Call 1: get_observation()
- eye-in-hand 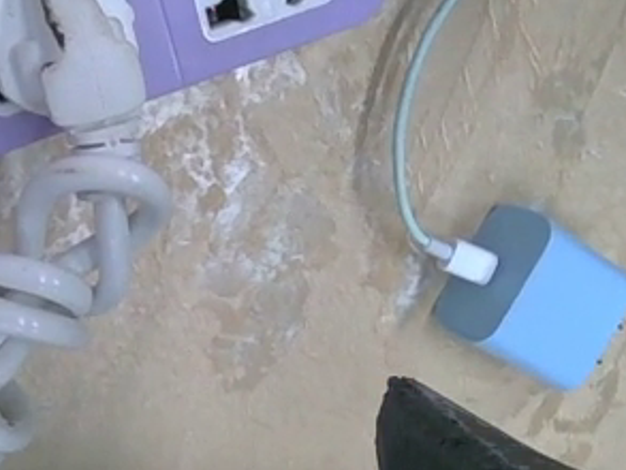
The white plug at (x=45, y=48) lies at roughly 16.5 cm from the camera.
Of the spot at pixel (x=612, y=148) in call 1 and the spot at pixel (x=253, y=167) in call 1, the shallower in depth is the spot at pixel (x=253, y=167) in call 1.
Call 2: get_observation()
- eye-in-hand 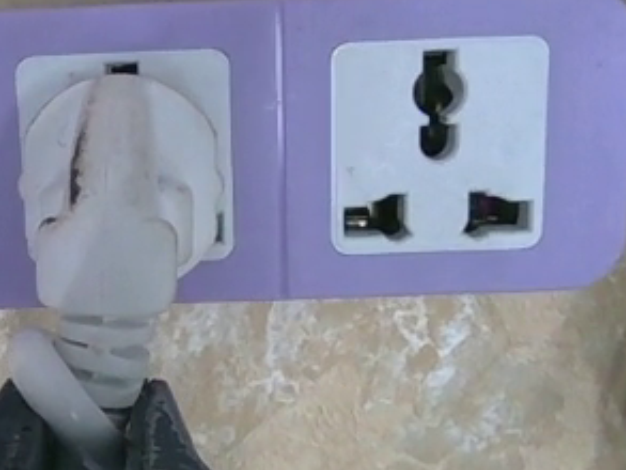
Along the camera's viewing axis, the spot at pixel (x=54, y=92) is 14.0 cm out.
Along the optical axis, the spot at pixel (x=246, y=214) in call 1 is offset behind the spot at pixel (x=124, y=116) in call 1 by 8.5 cm.
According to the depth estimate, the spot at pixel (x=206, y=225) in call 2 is 13.2 cm from the camera.
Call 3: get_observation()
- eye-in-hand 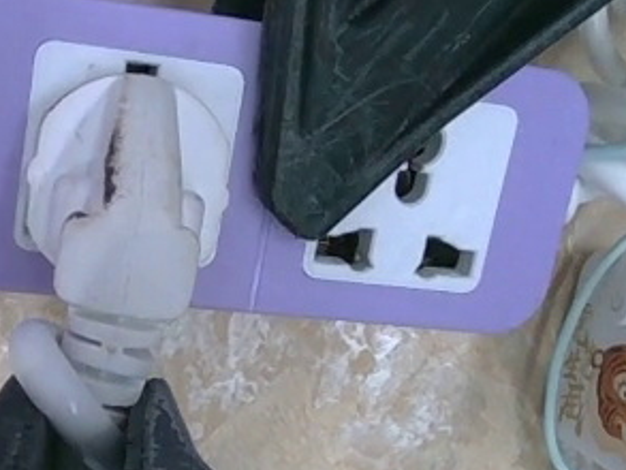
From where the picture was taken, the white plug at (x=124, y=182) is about 12.2 cm away.
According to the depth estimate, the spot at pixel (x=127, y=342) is 12.0 cm from the camera.
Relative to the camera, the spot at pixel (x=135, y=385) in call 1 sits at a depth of 25.1 cm.
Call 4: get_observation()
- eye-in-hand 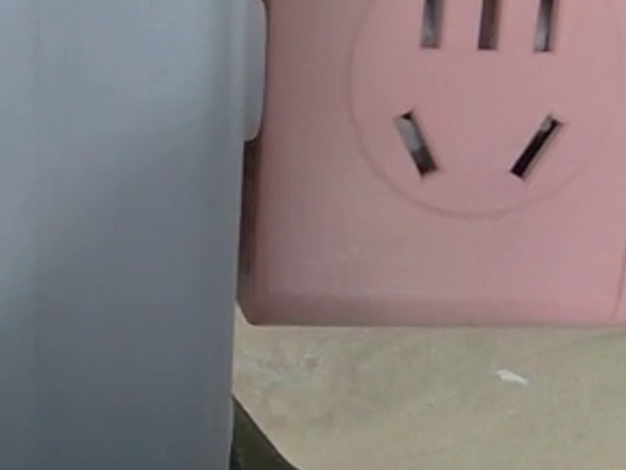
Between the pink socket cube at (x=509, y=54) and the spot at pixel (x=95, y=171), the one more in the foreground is the spot at pixel (x=95, y=171).
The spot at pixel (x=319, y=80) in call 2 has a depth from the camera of 14.7 cm.
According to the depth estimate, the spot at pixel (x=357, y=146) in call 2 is 15.0 cm from the camera.
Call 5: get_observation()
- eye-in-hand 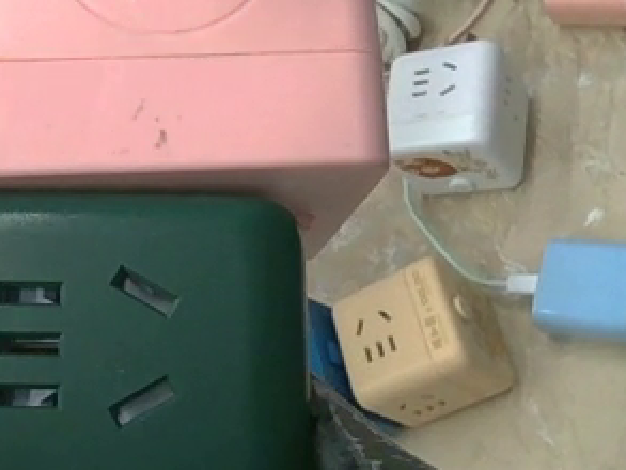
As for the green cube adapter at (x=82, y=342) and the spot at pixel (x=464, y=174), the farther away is the spot at pixel (x=464, y=174).
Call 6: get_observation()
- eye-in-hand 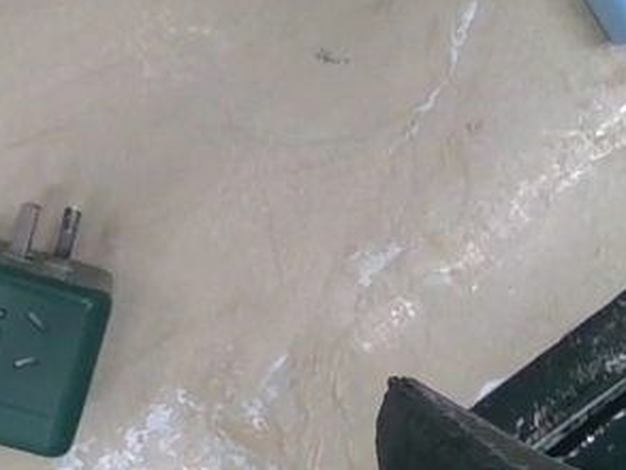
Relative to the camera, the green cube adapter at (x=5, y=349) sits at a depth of 27.6 cm.
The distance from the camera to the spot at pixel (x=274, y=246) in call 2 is 15.0 cm.
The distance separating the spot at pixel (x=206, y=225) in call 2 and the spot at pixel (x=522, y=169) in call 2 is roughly 5.4 cm.
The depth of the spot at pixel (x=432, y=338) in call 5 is 41.6 cm.
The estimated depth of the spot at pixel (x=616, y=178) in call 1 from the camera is 31.5 cm.
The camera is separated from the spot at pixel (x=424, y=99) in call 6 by 35.4 cm.
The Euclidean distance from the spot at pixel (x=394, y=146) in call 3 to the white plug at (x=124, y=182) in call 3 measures 4.5 cm.
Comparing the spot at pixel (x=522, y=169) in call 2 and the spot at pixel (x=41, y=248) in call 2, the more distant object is the spot at pixel (x=522, y=169) in call 2.
